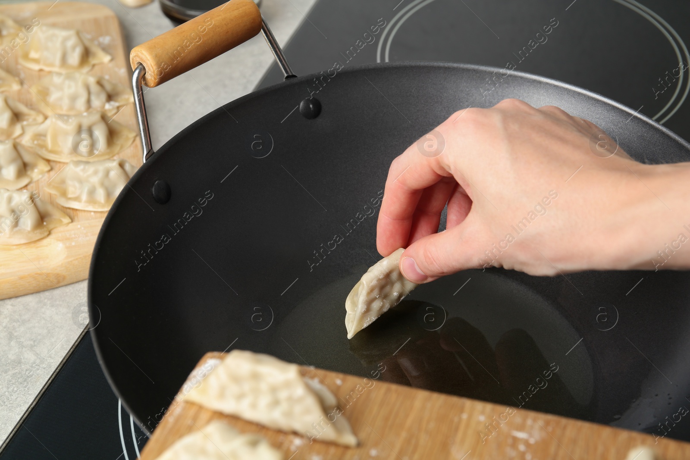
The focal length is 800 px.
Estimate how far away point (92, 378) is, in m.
0.56
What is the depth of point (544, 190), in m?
0.47
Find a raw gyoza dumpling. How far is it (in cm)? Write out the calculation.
Position in the image: (272, 396)
Edge pixels: (206, 376), (357, 439)
Size in pixels = √((357 - 206)² + (439 - 376)²) = 164 px
Real size ≈ 8.0 cm
Distance = focal length · real size / size in pixels = 800 · 8.0 / 164 = 39.0 cm
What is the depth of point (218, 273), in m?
0.59
